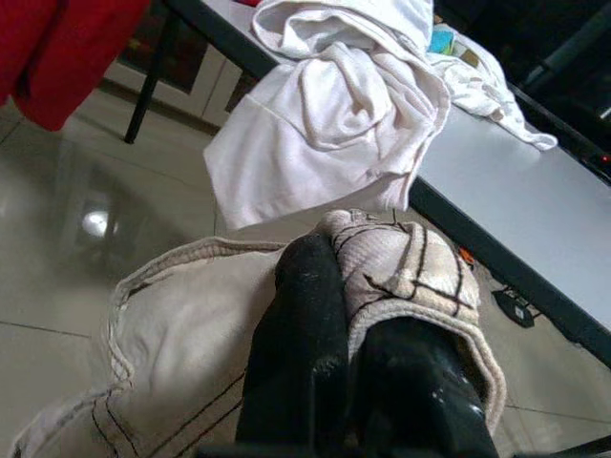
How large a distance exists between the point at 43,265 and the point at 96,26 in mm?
797

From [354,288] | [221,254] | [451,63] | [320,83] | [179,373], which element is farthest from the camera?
[451,63]

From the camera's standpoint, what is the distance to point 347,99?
23.8cm

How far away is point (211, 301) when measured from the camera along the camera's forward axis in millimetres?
119

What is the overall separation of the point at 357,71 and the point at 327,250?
0.657 ft

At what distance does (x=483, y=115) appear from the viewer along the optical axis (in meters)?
0.568

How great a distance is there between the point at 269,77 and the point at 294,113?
0.032 metres

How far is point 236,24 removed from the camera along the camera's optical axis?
9.99 inches

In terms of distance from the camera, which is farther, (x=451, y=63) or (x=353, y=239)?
(x=451, y=63)

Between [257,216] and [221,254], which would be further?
[257,216]

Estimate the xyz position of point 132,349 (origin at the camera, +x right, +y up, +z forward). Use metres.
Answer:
(-0.056, -0.038, 0.124)

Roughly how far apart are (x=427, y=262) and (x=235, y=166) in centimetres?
19.9

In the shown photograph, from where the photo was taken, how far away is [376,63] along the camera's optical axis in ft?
0.914

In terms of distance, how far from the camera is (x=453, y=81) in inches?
19.72

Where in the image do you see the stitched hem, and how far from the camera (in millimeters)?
(401, 268), 66 millimeters

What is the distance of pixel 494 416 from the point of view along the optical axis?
64 mm

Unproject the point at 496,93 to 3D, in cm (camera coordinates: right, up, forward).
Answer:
(28.2, 20.7, 57.7)

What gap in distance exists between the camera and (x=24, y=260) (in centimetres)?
87.1
